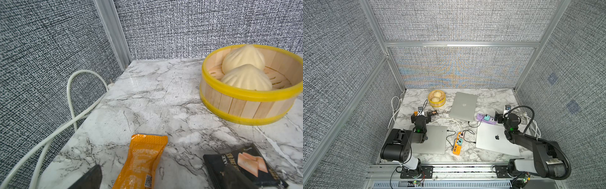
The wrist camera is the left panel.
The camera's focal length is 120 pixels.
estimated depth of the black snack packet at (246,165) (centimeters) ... 13.7
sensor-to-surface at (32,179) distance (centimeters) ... 20.3
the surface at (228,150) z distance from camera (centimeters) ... 17.0
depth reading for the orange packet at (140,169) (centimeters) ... 16.6
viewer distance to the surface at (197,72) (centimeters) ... 34.1
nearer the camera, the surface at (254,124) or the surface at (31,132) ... surface at (254,124)
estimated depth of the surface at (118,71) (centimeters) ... 48.6
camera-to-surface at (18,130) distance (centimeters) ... 24.4
